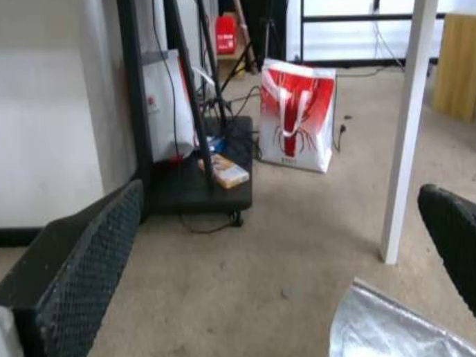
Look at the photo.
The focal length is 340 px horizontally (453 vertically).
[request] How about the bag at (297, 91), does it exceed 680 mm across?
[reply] No
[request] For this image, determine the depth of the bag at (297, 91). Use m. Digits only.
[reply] 1.236
